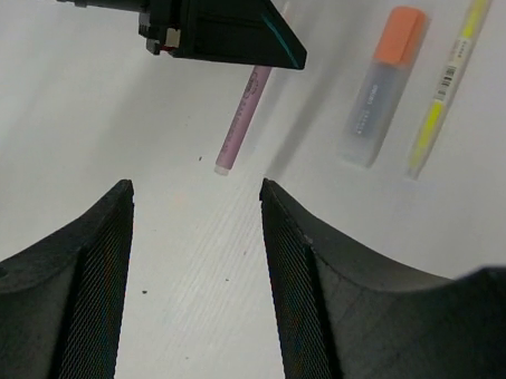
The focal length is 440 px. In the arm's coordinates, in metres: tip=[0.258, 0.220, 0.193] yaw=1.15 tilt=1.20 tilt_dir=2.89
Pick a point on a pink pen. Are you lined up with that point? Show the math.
Pink pen: pixel (260, 74)
Spot straight below the gripper: (304, 228)
Offset right in the image: about -0.010 m
Offset up in the image: about 0.098 m
Image right, in the arm's axes = (cos(yaw), sin(yaw)) = (cos(1.15), sin(1.15)) = (0.408, 0.913)
Image up, in the arm's axes = (-sin(yaw), cos(yaw)) = (-0.913, 0.408)
Move = offset right * image right + offset up * image up = -0.010 * (0.408, 0.913) + 0.098 * (-0.913, 0.408) = (-0.094, 0.031) m
Target = tip + move = (0.258, 0.220) + (-0.094, 0.031) = (0.164, 0.251) m
Distance to move = sqrt((-0.094)^2 + 0.031^2) = 0.099 m
Lined up (within 0.02 m)? 0.099 >= 0.02, so no
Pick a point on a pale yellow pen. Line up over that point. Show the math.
Pale yellow pen: pixel (478, 9)
Spot straight below the gripper: (304, 228)
Offset right in the image: about 0.131 m
Offset up in the image: about 0.140 m
Image right, in the arm's axes = (cos(yaw), sin(yaw)) = (cos(1.15), sin(1.15)) = (0.408, 0.913)
Image up, in the arm's axes = (-sin(yaw), cos(yaw)) = (-0.913, 0.408)
Move = offset right * image right + offset up * image up = 0.131 * (0.408, 0.913) + 0.140 * (-0.913, 0.408) = (-0.074, 0.177) m
Target = tip + move = (0.258, 0.220) + (-0.074, 0.177) = (0.184, 0.397) m
Distance to move = sqrt((-0.074)^2 + 0.177^2) = 0.192 m
Lined up to begin with (within 0.02 m)? 0.192 >= 0.02, so no
